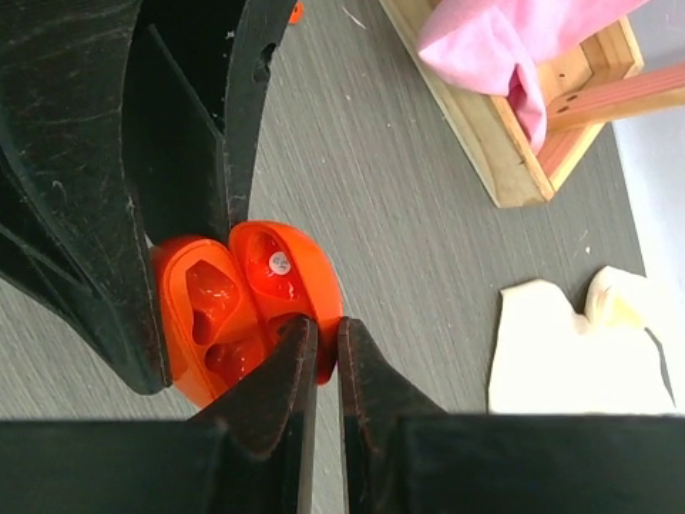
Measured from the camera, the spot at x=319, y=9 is 39.9 cm away.
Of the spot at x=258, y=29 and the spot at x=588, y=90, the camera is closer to the spot at x=258, y=29.
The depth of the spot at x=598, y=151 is 61.5 cm.
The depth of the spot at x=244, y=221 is 13.6 cm.
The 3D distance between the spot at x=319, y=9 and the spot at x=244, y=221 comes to 31.3 cm.
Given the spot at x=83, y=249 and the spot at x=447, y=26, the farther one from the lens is the spot at x=447, y=26.
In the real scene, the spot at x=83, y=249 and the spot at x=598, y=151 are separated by 62.1 cm, point to point.
